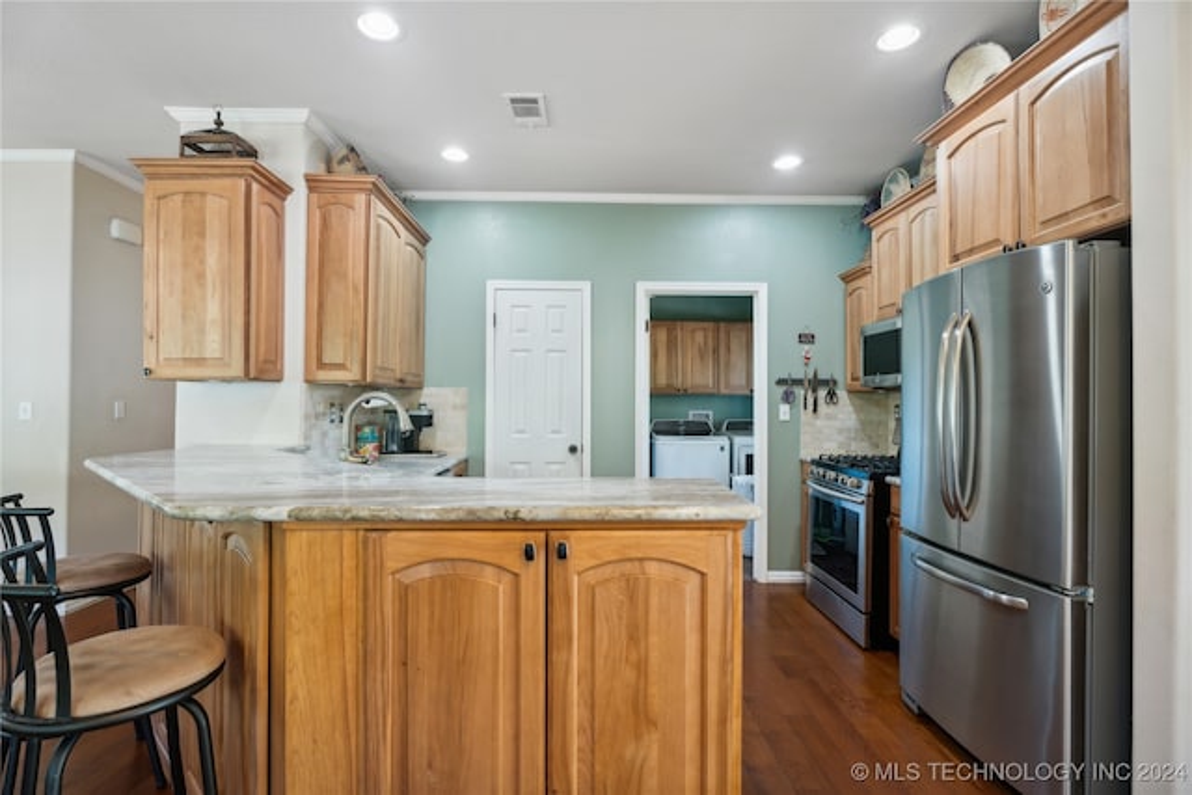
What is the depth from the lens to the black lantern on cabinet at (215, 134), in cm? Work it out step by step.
Opposite edges: (179, 147), (258, 151)
Actual size across the line of sight ≈ 36.5 cm
Size in pixels = √((258 - 179)² + (151 - 147)²) = 79 px
Focal length ≈ 550 px
Distance from the camera = focal length × actual size / size in pixels = 550 × 36.5 / 79 = 254.1 cm
